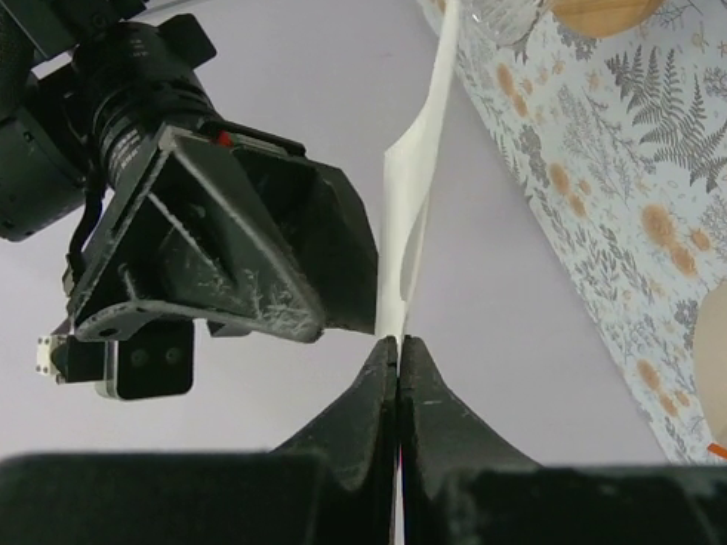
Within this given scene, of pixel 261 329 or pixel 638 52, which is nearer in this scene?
pixel 261 329

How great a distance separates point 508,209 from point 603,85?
0.963 ft

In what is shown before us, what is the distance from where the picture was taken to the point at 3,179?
0.273m

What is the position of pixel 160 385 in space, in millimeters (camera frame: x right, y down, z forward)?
(-102, 57, 300)

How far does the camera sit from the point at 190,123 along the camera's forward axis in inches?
9.58

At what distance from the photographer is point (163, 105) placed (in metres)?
0.253

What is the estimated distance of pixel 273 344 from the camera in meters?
0.770

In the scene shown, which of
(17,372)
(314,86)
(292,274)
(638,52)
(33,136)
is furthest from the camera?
(314,86)

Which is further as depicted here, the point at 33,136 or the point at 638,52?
the point at 638,52

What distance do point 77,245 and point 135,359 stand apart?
2.53 inches

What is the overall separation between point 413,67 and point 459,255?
30.9cm

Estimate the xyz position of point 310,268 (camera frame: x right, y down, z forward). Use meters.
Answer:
(-0.021, -0.001, 0.233)

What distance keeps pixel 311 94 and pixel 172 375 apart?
65.9 cm

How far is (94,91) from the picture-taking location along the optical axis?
0.268 m

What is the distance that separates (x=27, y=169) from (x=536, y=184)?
621 millimetres

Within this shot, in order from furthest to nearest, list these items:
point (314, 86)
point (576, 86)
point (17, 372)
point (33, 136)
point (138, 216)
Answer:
point (314, 86)
point (17, 372)
point (576, 86)
point (33, 136)
point (138, 216)

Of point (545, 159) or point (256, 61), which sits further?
point (256, 61)

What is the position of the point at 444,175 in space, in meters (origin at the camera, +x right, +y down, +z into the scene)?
(0.119, -0.140, 0.836)

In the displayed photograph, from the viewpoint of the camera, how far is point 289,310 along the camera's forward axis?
178 millimetres

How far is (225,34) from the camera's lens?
912mm

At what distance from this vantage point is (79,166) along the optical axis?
279 millimetres

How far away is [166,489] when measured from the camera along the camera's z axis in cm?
3.4

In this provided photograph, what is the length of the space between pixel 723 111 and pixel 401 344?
401mm
